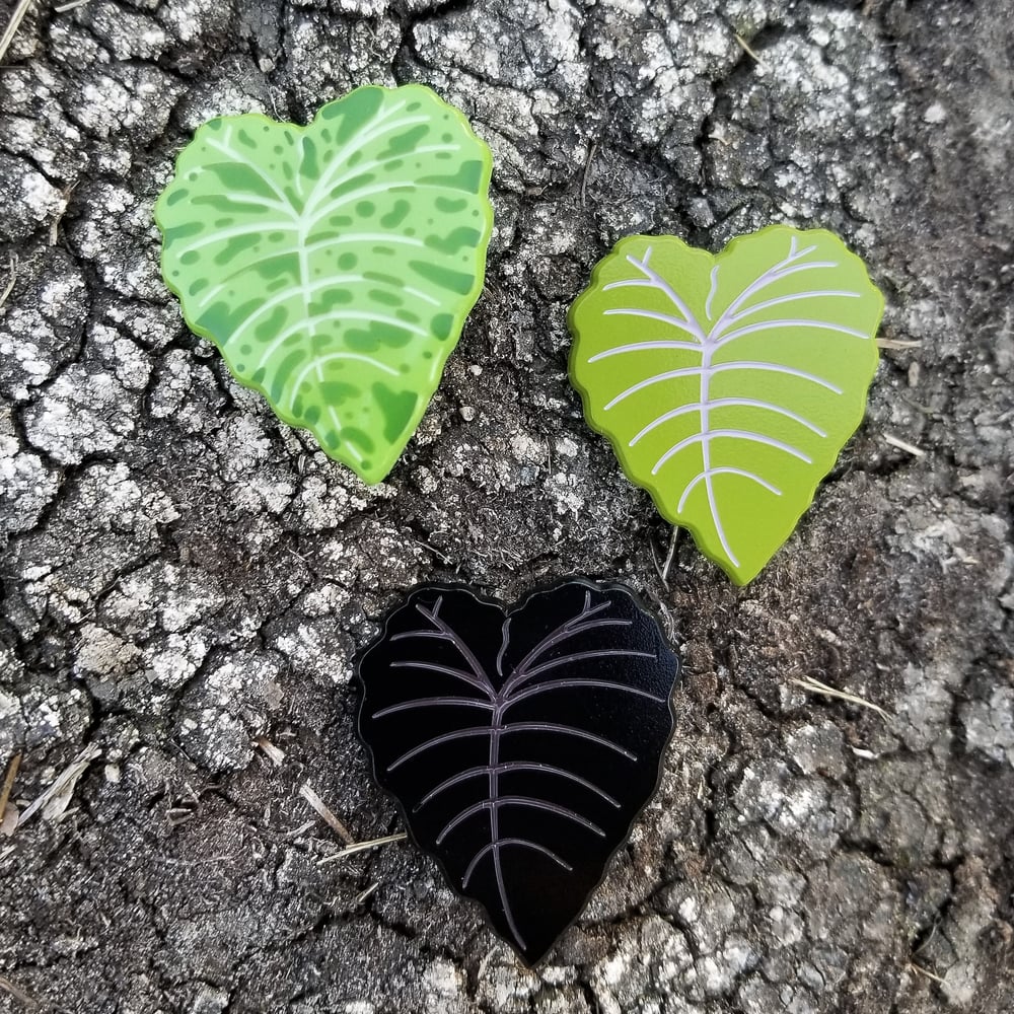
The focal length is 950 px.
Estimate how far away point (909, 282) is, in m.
0.100
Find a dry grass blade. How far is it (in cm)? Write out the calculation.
Position in the image: (840, 696)
Edges: (790, 678), (892, 716)
Span in the image = sqrt((892 - 790)^2 + (716 - 678)^2) = 109 px
Actual span: about 1.1 cm
Distance = focal length * actual span / span in the image = 950 * 1.1 / 109 = 9.6 cm
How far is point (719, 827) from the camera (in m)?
0.092
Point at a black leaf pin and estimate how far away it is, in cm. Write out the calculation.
Position in the image: (520, 740)
Edges: (511, 606), (535, 962)
Span in the image = sqrt((535 - 511)^2 + (962 - 606)^2) = 357 px
Actual span: about 3.3 cm
Distance = focal length * actual span / span in the image = 950 * 3.3 / 357 = 8.8 cm
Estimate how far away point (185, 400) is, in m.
0.089
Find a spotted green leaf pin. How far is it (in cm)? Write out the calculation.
Position in the image: (335, 259)
Edges: (329, 103), (365, 481)
Span in the image = sqrt((365 - 329)^2 + (481 - 103)^2) = 380 px
Actual span: about 3.4 cm
Distance = focal length * actual span / span in the image = 950 * 3.4 / 380 = 8.5 cm
